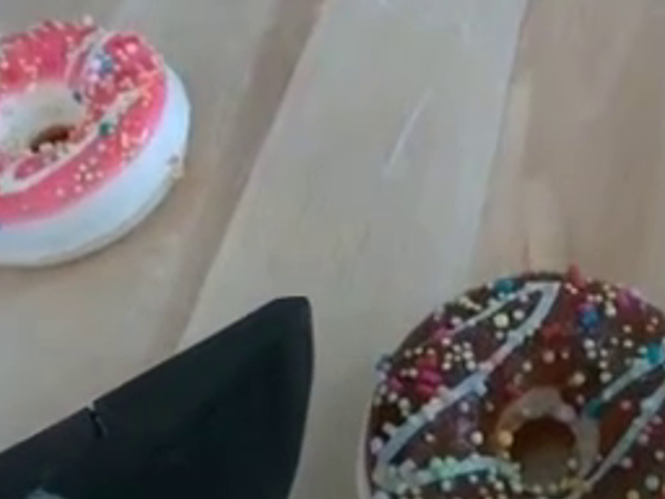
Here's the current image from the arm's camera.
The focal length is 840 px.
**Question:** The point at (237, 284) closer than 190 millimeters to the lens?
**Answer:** Yes.

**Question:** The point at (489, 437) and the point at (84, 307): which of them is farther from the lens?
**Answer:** point at (84, 307)

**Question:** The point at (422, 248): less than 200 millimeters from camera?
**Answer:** Yes.

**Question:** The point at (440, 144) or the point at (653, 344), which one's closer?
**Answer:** point at (653, 344)

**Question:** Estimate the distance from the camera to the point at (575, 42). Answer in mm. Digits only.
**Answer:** 164

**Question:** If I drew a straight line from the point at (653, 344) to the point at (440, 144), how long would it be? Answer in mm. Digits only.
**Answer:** 63

